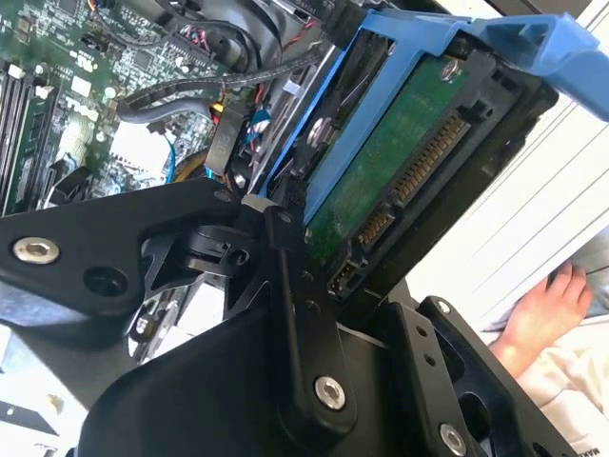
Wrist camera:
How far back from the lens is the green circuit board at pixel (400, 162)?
10.2 cm
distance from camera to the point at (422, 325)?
9.8 cm
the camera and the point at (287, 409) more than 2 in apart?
yes
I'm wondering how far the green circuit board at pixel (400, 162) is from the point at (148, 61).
26.5 cm
